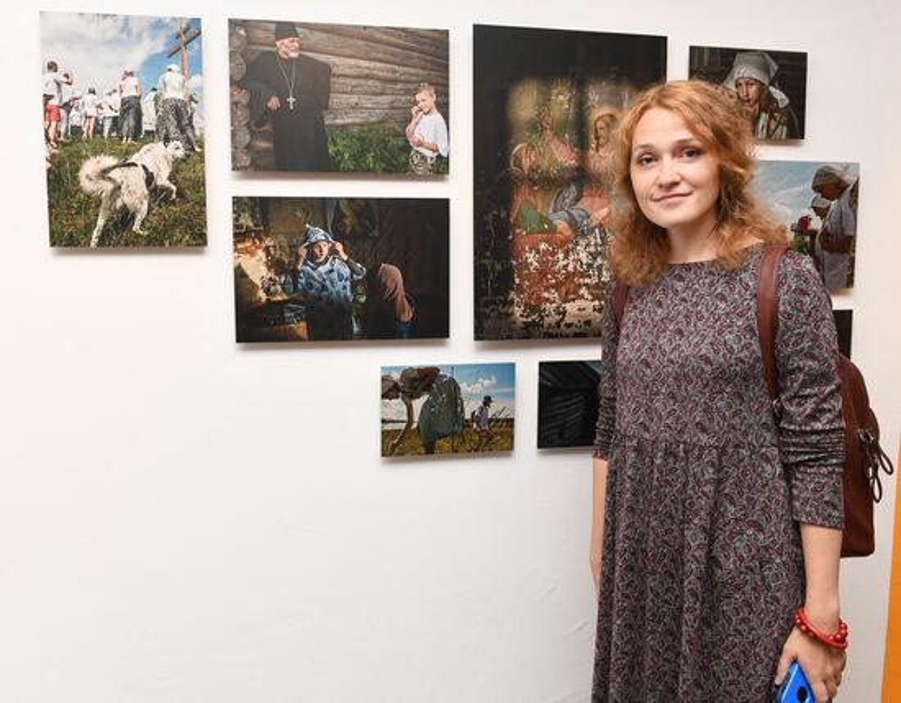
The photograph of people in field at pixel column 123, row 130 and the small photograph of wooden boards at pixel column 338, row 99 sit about 0.41 metres from each other.
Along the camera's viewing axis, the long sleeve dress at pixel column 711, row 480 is 2.08 metres out.
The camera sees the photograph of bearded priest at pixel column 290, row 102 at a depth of 2.37 metres.
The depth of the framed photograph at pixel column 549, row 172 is 2.50 metres.
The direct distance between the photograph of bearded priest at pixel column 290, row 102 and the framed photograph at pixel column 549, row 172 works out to 0.53 metres.
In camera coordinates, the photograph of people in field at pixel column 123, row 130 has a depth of 2.32 metres.
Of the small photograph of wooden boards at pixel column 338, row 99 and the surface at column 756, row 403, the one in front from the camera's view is the surface at column 756, row 403.
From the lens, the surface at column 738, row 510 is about 2.07 metres away.
